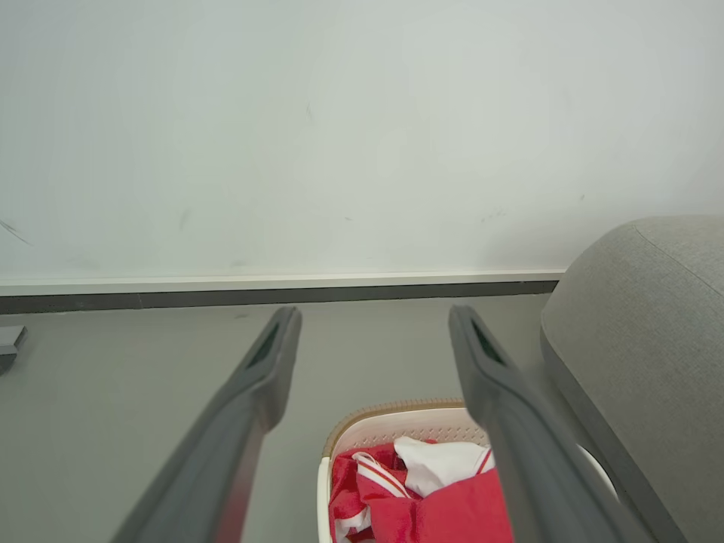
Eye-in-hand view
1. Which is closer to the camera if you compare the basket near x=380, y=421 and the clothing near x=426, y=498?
The clothing.
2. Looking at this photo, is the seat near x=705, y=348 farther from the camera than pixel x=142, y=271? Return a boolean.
False
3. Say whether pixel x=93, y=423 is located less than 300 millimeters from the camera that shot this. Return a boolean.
False
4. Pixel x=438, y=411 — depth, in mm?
Approximately 454 millimeters.
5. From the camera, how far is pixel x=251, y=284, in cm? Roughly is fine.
Approximately 73 centimeters.
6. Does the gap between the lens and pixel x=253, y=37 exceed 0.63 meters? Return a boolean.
False
